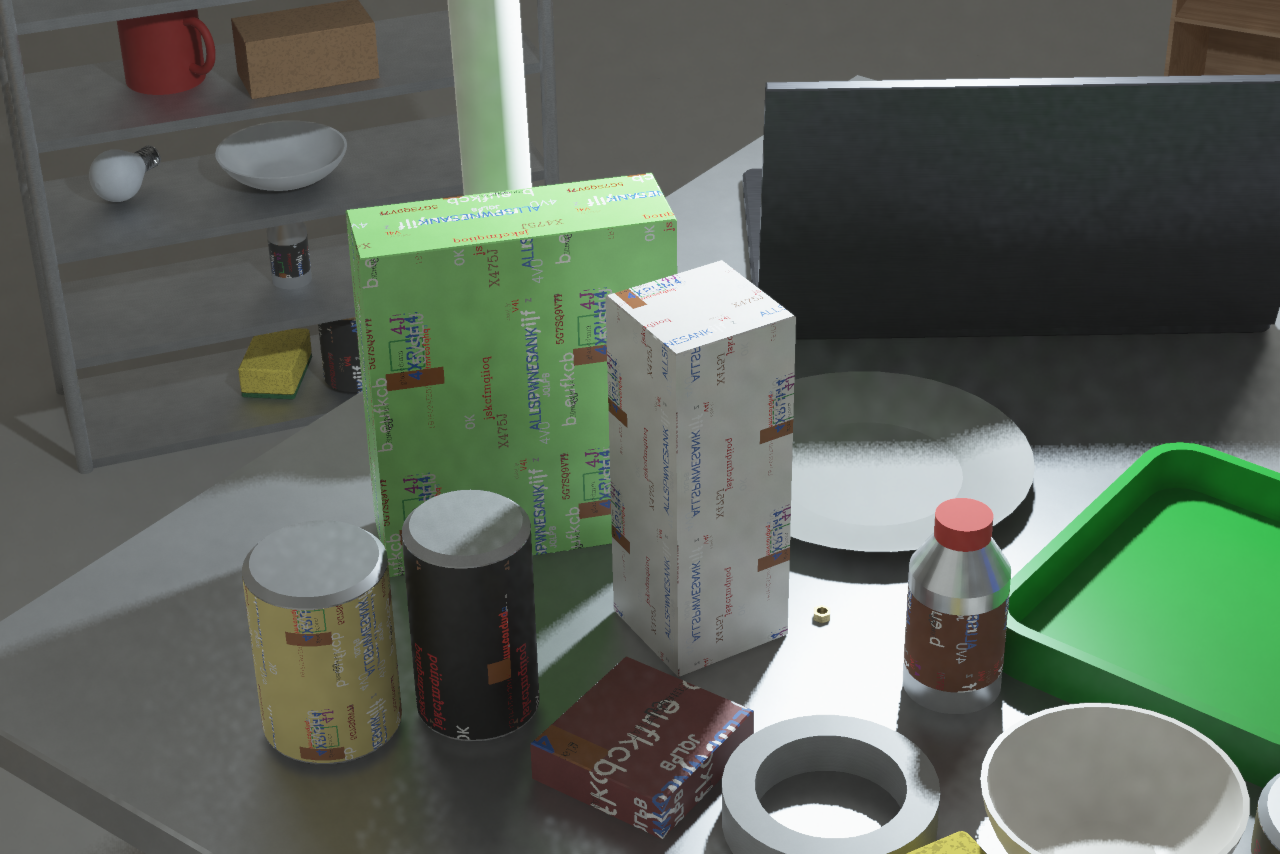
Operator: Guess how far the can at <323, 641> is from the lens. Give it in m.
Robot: 1.16
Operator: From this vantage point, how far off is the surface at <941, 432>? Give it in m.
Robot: 1.45
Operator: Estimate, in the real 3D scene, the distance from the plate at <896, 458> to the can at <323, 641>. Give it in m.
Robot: 0.43
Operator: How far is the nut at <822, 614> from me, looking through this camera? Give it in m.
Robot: 1.30
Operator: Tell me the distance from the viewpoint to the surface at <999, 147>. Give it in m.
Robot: 1.43
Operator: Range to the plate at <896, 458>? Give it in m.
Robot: 1.43
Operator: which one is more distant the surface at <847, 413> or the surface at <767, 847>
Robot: surface at <847, 413>
